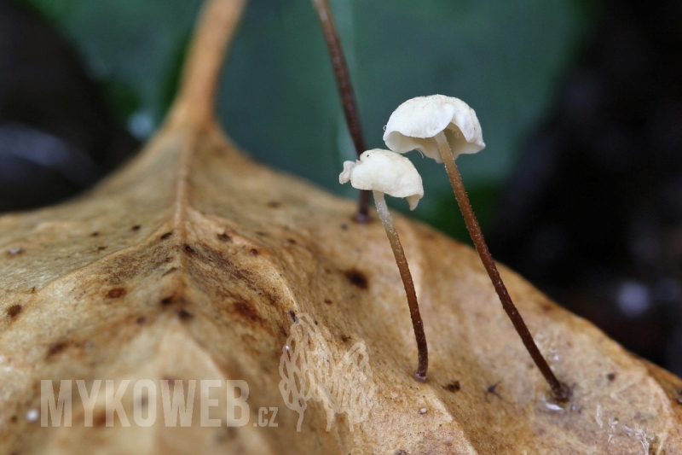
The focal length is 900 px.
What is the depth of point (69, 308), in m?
0.04
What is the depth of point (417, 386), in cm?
4.3
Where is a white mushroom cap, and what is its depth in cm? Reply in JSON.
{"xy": [431, 123], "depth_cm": 4.3}
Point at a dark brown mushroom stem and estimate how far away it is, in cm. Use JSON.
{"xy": [494, 276], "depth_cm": 4.5}
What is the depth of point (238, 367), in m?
0.04
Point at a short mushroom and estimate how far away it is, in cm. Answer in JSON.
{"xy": [445, 146], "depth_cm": 4.6}
